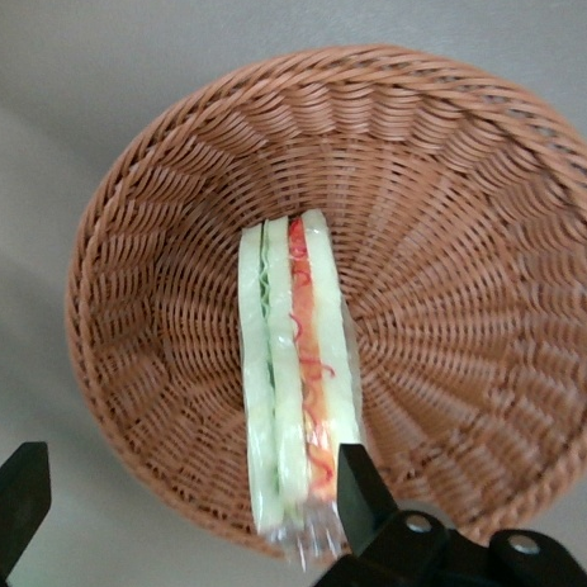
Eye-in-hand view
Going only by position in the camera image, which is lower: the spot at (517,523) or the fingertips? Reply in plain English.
The spot at (517,523) is lower in the camera image.

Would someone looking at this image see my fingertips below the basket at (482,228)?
Yes.

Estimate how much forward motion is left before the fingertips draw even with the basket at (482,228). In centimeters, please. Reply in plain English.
Along where the gripper points, the separation between its tips and the basket at (482,228) is 11.4 cm.

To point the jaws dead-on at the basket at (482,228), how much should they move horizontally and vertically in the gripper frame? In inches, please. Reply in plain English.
To line the gripper up with the basket at (482,228) in its own frame, it should move 5.8 in to the right and 2.7 in up.

